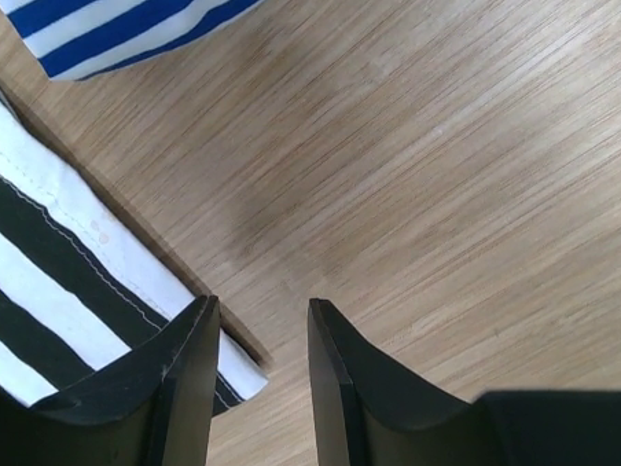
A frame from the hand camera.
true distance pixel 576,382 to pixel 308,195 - 9.8cm
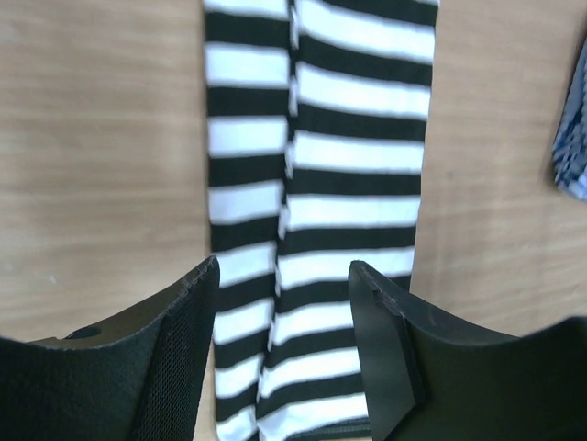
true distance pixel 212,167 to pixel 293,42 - 8.8cm
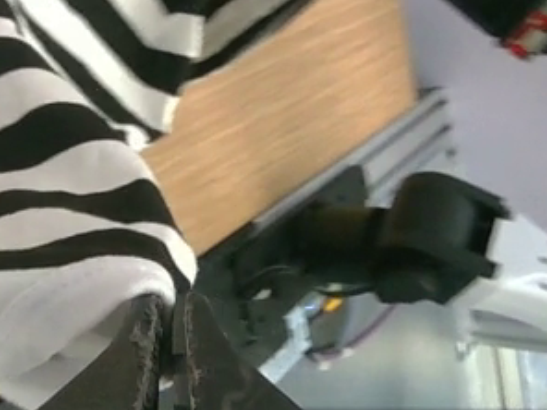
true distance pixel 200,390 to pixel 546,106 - 75.8cm
